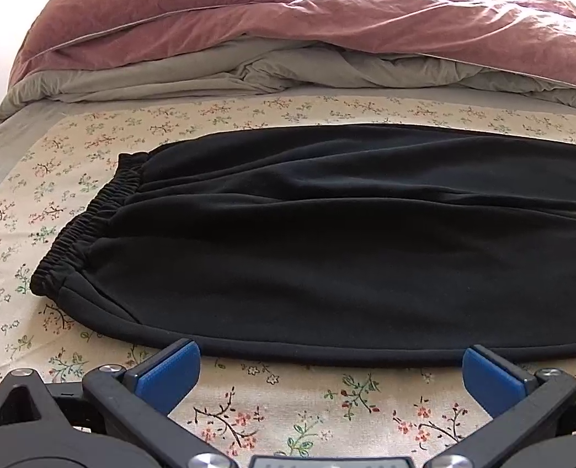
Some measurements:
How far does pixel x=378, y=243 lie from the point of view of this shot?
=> ~40.4 centimeters.
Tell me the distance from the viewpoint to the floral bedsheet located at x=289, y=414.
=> ~27.8 centimeters.
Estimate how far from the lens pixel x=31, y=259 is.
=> ~42.6 centimeters.
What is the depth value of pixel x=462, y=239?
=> ~40.2 centimeters.
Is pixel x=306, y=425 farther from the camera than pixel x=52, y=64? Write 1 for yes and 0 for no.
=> 0
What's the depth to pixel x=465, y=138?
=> ~56.1 centimeters.
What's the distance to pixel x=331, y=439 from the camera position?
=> ~26.0 centimeters.
